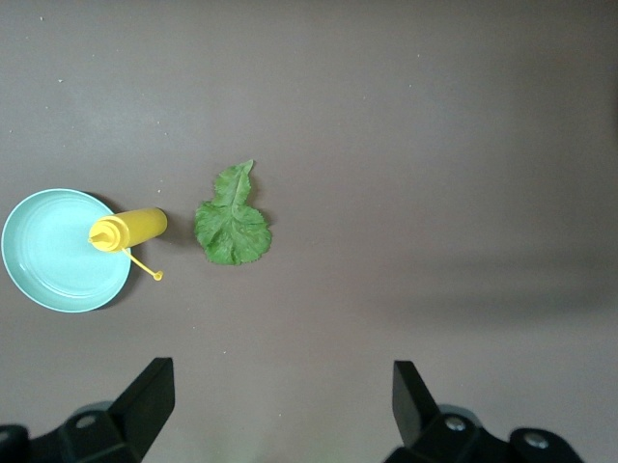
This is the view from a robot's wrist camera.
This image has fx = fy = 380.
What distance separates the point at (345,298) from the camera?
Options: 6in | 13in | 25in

25in

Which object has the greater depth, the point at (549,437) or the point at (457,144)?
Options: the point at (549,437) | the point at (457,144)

the point at (457,144)

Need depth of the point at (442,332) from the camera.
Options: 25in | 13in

25in

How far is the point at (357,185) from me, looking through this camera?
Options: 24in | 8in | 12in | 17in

24in

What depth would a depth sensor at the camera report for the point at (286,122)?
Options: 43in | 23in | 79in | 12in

23in

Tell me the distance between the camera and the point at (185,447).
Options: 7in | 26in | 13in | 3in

26in

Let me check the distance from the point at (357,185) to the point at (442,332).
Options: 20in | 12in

12in

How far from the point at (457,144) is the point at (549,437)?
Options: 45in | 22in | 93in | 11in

22in

